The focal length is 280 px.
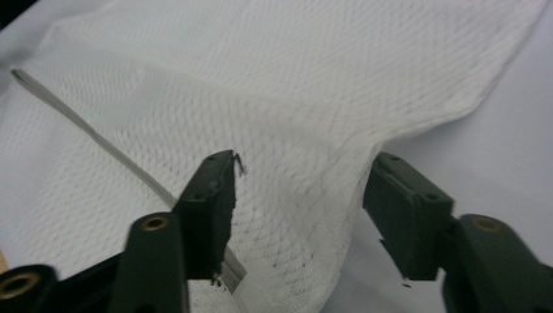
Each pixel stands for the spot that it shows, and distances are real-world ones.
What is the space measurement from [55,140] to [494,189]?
1.027ft

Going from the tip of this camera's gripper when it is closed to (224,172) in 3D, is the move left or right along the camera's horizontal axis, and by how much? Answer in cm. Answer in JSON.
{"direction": "left", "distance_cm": 2.4}

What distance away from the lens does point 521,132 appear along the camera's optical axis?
0.484ft

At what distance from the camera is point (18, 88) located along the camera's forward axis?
0.971 feet

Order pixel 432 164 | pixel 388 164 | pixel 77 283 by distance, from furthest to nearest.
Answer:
pixel 432 164, pixel 388 164, pixel 77 283

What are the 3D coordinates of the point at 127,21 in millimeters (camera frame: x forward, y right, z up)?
(301, -159, 144)

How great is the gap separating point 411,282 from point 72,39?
0.39 m

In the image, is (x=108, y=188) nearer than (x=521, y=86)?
No

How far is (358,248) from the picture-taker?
0.14m

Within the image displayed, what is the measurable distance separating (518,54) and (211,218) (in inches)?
7.87

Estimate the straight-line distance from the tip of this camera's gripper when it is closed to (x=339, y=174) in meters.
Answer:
0.03

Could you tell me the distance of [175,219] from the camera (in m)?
0.07

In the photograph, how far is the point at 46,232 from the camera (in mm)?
193

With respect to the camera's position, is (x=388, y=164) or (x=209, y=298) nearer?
(x=388, y=164)

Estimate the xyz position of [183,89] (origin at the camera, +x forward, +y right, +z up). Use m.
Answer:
(0.214, -0.070, 0.050)

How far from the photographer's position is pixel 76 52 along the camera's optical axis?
0.30 metres

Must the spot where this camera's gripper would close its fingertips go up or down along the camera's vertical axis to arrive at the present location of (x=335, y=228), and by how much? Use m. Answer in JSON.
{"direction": "down", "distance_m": 0.024}

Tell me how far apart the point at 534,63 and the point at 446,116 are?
0.204 feet

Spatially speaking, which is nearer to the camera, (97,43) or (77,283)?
(77,283)

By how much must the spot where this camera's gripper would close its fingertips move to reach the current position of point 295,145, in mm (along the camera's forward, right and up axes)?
(57, 3, 13)

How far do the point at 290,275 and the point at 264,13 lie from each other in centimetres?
21.3

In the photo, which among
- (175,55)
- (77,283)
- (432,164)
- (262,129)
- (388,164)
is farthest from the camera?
(175,55)

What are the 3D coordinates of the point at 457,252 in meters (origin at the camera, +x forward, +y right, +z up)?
(0.064, 0.041, -0.022)

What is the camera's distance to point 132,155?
0.20 meters

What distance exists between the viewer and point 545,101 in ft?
0.49

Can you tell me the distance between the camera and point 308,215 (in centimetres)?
13.5

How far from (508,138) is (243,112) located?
15.1 centimetres
